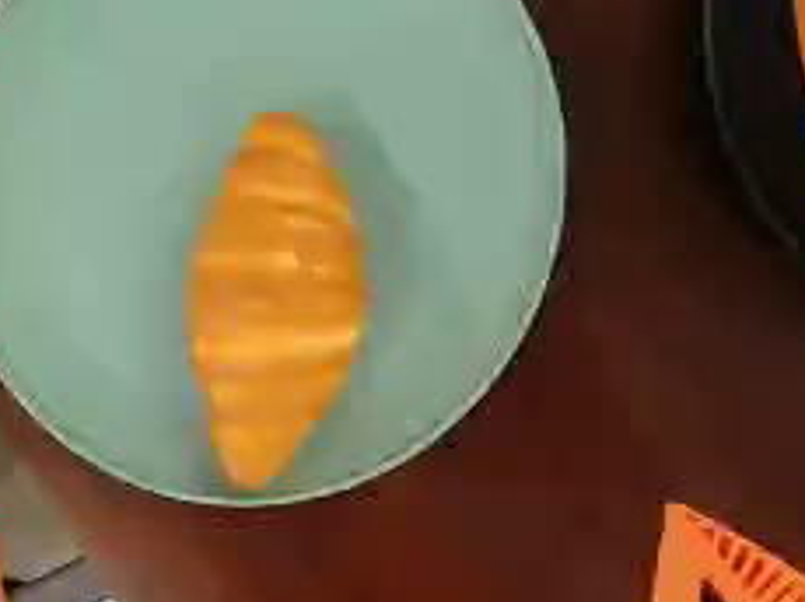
Before the grasp: does the croissant seen at column 278, row 302 fit within a 2.7 cm grip aperture? Answer yes or no.
No
Need the closer of the croissant seen at column 278, row 302 and the green plate seen at column 64, row 197 to the camera.
The croissant
Work out how far the black plate seen at column 778, row 19 is from the camera's viewpoint.
30.6 cm
